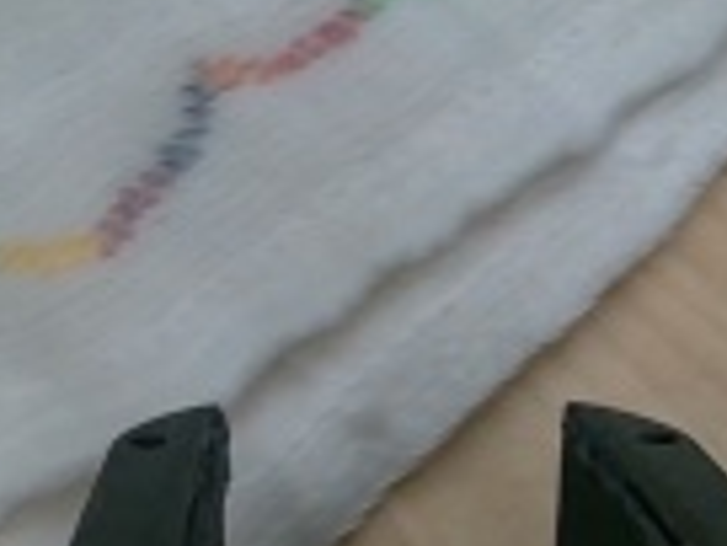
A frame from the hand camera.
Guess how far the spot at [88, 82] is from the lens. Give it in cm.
14.3
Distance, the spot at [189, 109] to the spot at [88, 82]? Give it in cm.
1.3
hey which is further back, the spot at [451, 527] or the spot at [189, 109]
spot at [189, 109]
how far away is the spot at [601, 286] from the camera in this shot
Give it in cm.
14.1
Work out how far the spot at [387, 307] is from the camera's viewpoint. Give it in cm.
13.7
